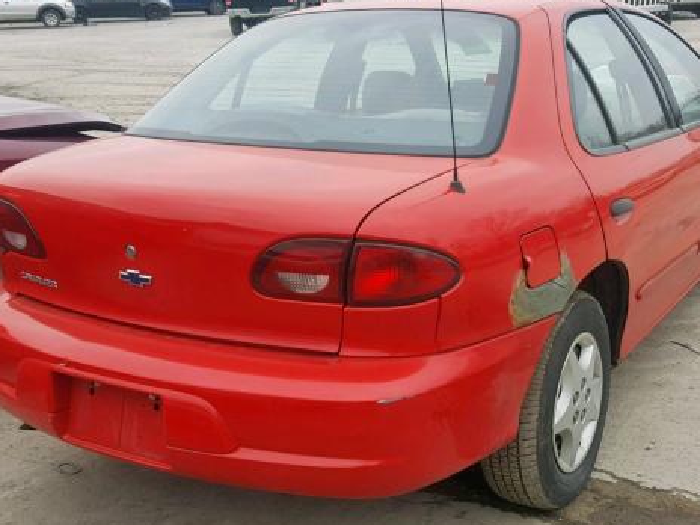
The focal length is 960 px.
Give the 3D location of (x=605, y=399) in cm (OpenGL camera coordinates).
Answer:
(84, -45, -313)

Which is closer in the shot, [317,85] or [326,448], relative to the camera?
[326,448]

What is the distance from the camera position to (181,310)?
2468mm

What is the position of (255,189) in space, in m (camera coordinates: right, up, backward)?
(-0.24, 0.19, -2.45)

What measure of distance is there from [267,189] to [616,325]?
4.65ft

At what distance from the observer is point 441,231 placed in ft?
7.61

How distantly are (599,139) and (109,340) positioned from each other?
1.65 m

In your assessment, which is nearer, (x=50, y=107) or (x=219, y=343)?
(x=219, y=343)

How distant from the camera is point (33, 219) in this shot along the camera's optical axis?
8.96 ft

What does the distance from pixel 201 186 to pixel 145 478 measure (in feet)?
4.05

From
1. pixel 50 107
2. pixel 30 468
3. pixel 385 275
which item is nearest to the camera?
pixel 385 275

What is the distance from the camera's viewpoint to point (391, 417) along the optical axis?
7.39 ft

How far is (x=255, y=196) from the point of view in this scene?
2.42 meters

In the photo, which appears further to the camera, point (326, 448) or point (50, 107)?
point (50, 107)

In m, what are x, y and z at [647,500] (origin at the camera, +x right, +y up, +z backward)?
(0.93, -0.74, -3.00)

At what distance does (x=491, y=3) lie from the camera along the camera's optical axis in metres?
3.31

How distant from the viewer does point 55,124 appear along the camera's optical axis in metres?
4.40

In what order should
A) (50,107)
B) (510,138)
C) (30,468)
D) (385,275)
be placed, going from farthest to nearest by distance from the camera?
(50,107), (30,468), (510,138), (385,275)

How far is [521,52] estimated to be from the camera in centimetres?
298

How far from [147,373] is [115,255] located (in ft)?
1.12

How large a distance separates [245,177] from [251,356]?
0.49 m

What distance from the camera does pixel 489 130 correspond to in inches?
109

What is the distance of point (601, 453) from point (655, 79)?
1.46 metres
